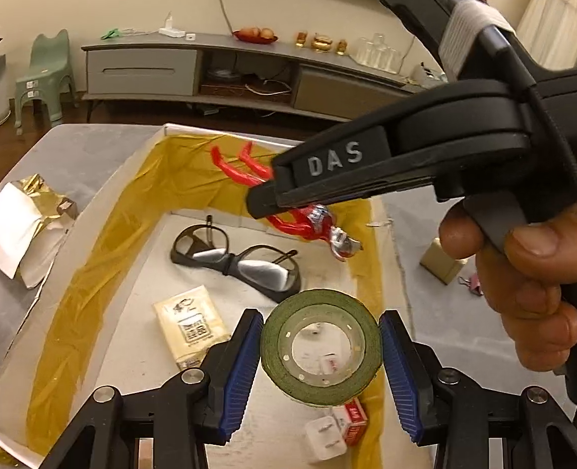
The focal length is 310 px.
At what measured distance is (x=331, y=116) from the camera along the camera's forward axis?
1.479 metres

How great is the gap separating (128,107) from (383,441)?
6.347 feet

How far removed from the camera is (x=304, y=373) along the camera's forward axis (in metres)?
0.111

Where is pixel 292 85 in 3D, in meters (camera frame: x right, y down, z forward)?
(0.005, -0.759, 1.458)

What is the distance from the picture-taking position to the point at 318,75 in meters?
1.316

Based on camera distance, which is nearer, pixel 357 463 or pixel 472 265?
pixel 357 463

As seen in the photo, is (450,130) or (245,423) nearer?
(450,130)

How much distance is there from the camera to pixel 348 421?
17.7 cm

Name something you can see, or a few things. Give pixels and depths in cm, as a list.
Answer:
- small packet [190,329]: 23.8 cm
- white plug [323,437]: 17.8 cm

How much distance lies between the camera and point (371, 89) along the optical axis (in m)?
1.367

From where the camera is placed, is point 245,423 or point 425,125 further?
point 245,423

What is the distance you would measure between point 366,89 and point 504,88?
1509mm

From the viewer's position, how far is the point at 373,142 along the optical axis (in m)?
0.076

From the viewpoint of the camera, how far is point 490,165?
72mm

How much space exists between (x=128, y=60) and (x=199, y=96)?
16.74 inches

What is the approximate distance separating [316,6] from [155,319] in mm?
1727

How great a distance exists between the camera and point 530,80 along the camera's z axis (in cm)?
5.5

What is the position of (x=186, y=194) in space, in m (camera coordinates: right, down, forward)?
(-0.118, -0.046, 0.342)
